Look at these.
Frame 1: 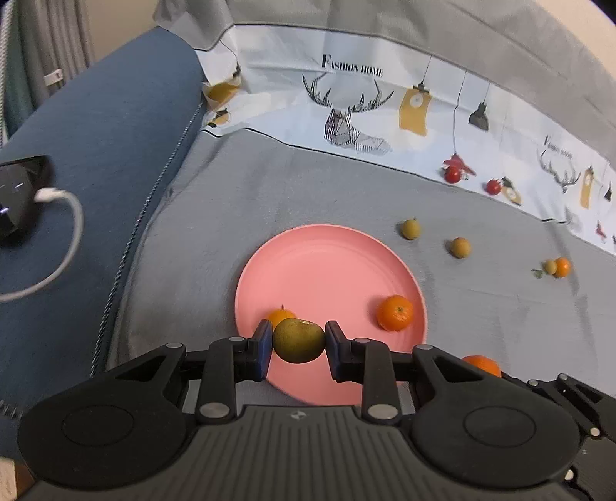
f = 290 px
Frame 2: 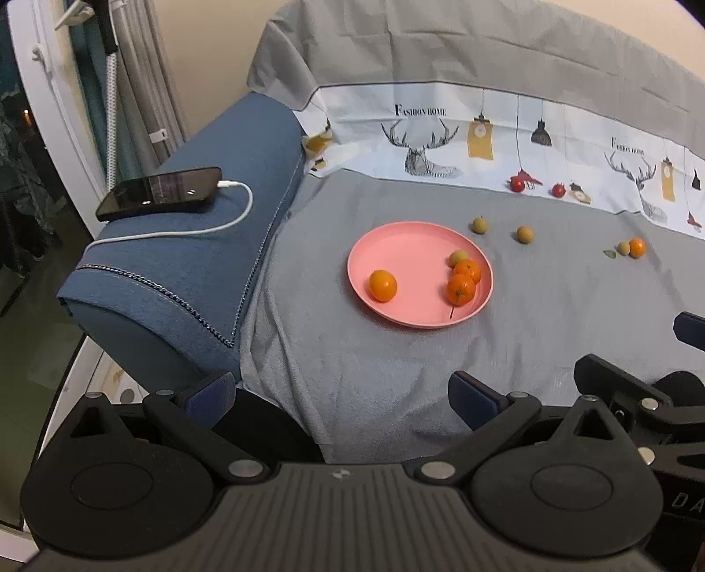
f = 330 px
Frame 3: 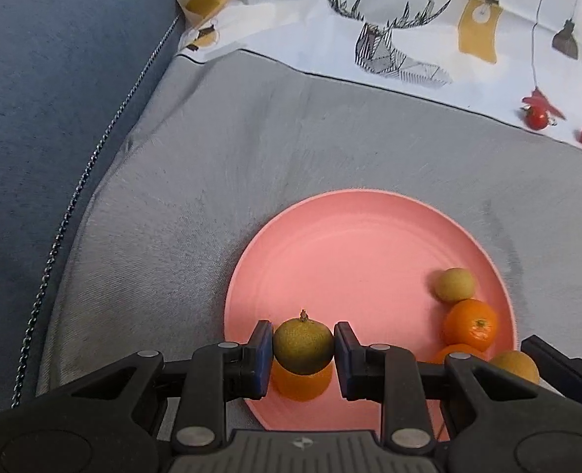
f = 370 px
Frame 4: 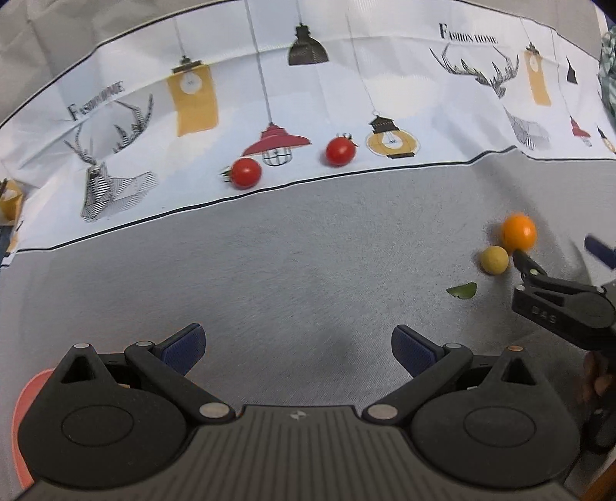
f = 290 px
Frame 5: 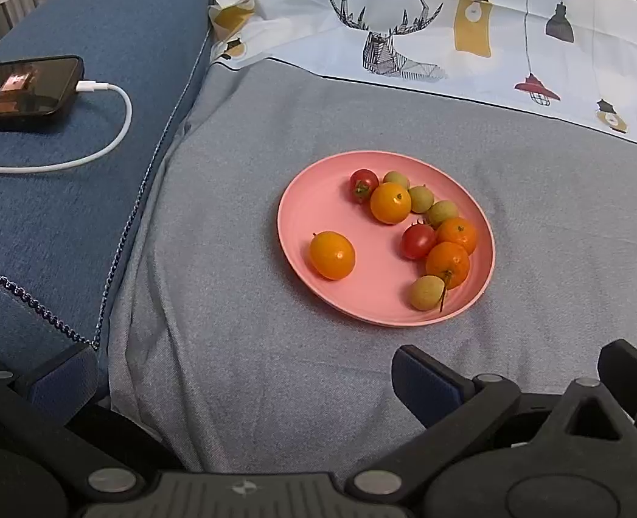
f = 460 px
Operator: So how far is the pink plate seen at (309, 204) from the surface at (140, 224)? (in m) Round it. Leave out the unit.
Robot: 0.16
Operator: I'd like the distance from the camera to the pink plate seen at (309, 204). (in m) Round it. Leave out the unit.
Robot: 0.42
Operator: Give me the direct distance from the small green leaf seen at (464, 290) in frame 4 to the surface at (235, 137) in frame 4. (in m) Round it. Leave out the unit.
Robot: 0.31
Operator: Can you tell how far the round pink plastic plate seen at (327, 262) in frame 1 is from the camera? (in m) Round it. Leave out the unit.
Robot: 0.32
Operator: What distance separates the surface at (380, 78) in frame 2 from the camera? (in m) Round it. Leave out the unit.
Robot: 0.63
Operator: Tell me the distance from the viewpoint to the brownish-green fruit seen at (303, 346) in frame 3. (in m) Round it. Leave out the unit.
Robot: 0.13
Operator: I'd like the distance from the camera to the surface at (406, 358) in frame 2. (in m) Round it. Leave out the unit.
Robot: 0.37
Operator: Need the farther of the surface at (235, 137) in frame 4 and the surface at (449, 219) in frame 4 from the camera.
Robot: surface at (235, 137) in frame 4
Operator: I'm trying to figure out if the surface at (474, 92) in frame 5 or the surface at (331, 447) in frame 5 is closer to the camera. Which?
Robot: surface at (331, 447) in frame 5
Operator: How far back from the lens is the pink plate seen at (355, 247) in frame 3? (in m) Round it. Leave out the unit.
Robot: 0.26
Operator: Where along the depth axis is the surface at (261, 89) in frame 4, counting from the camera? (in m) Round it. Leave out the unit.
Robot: 0.34
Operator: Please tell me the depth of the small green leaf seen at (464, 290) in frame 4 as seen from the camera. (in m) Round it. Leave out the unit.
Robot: 0.22
